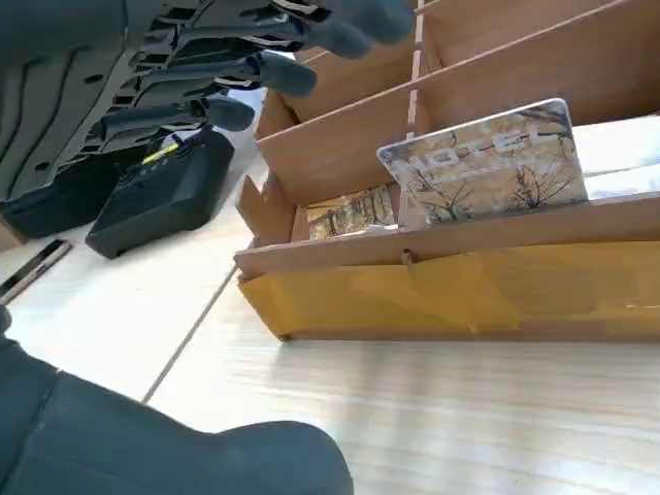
Depth-wise, of the spot at x=357, y=337 and the card seen at x=484, y=162, the nearer is the card seen at x=484, y=162.
Measured from the camera, the spot at x=390, y=320 sits behind the spot at x=561, y=267 by 5 cm.
From the viewpoint of this photo, the spot at x=590, y=216 is 15 cm away.
